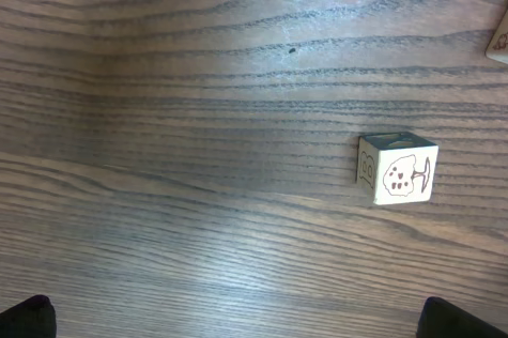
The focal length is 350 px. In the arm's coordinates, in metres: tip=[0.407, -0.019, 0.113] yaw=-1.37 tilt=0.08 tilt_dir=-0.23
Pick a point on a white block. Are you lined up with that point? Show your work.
White block: pixel (397, 155)
Where the gripper would land: (223, 175)
Offset right in the picture ≈ 0.086 m
Offset up in the picture ≈ 0.021 m
Picture right, in the arm's axes = (cos(yaw), sin(yaw)) = (cos(-1.37), sin(-1.37)) = (0.199, -0.980)
Picture up, in the arm's axes = (-sin(yaw), cos(yaw)) = (0.980, 0.199)
Move = offset right · picture right + offset up · picture up = 0.086 · (0.199, -0.980) + 0.021 · (0.980, 0.199) = (0.038, -0.080) m
Goal = tip + move = (0.407, -0.019) + (0.038, -0.080) = (0.445, -0.099) m
Length of the move = √(0.038² + (-0.080)²) = 0.089 m
Lined up (within 0.02 m)? 0.089 ≥ 0.02, so no
